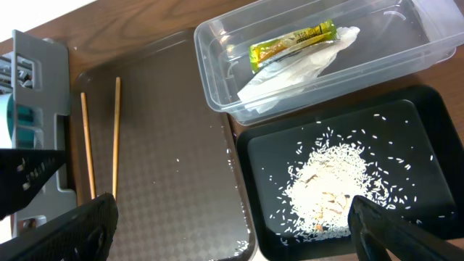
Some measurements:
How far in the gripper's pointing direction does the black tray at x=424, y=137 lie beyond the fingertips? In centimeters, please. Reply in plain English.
The along-axis distance from the fingertips to the black tray at x=424, y=137 works out to 21.8cm.
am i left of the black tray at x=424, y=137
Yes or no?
yes
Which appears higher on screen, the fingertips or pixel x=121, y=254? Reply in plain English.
In the picture, the fingertips appear higher than pixel x=121, y=254.
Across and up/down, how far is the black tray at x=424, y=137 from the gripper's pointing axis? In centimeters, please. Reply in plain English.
The sideways and vertical offset from the gripper's axis to the black tray at x=424, y=137 is 26.7cm right and 7.2cm down.
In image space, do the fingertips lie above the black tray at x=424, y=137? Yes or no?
No.
